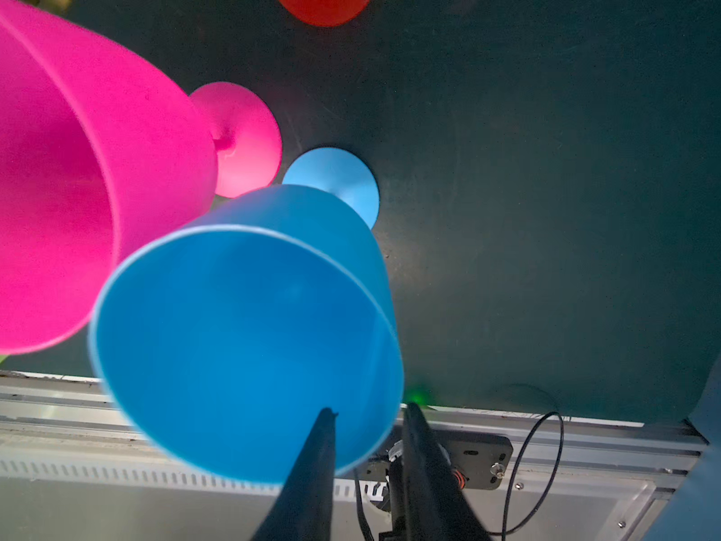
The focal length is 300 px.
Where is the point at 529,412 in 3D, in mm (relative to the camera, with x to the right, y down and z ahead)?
(178, 139, 330)

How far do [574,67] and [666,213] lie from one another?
0.456 ft

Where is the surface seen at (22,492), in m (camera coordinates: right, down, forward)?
(-0.394, 0.242, 0.380)

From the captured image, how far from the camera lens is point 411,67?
0.20 meters

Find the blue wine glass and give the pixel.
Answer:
(232, 346)

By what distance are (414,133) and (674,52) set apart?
0.18 metres

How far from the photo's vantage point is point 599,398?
1.050 ft

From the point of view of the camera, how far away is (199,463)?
101 mm

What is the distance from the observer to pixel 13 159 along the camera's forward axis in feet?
0.36

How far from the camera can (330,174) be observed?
22.6 centimetres

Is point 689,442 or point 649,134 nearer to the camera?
point 649,134

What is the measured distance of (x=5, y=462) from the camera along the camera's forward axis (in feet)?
1.17

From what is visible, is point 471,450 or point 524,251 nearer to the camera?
point 524,251

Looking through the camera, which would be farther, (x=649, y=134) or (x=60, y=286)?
(x=649, y=134)

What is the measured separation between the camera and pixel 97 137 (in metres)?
0.06

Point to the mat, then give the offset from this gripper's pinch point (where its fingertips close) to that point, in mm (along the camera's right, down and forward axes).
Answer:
(536, 187), offset (137, -104, 134)

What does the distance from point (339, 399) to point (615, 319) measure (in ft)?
0.95

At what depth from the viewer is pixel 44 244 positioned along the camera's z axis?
0.375 ft

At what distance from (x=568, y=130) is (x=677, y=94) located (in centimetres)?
7.5

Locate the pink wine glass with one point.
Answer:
[45,187]
